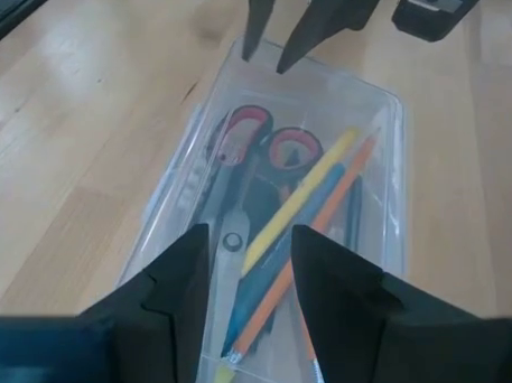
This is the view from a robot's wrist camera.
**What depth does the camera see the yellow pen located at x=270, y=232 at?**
0.231 m

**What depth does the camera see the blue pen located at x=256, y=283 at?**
0.216 m

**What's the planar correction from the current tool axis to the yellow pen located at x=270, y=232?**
0.021 m right, 0.051 m down

